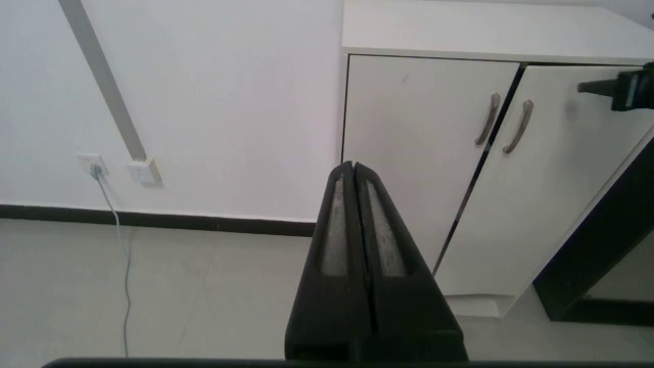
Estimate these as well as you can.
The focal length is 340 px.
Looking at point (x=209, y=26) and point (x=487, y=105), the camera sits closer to point (x=487, y=105).
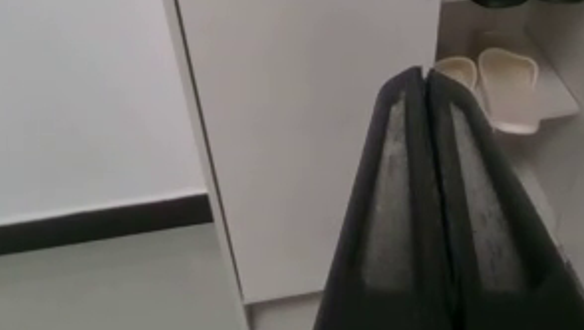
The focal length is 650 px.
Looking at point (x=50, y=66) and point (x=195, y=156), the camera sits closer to point (x=50, y=66).
